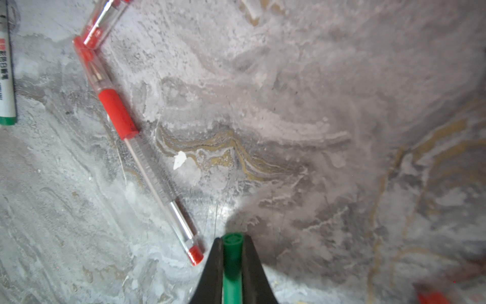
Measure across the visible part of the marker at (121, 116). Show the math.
Actual size ≈ 14.9 cm
Edge pixels: (76, 37), (202, 259)
Size in pixels = √((202 - 76)² + (259 - 37)²) = 255 px
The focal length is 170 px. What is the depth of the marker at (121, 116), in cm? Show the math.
Depth = focal length × actual size / size in pixels = 170 × 14.9 / 255 = 9.9 cm
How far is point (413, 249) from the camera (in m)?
0.071
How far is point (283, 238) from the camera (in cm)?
8.9
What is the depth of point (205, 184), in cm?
10.0
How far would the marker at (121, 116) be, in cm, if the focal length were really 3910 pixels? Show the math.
Depth = focal length × actual size / size in pixels = 3910 × 14.9 / 255 = 228.5 cm
